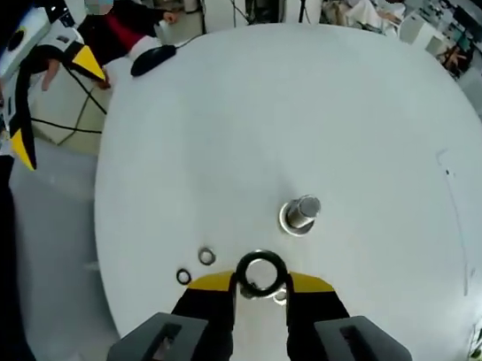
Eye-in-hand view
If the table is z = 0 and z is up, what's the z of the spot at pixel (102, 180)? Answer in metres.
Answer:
0.000 meters
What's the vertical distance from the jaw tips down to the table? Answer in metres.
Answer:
0.058 meters
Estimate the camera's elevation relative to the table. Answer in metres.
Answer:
0.196 meters
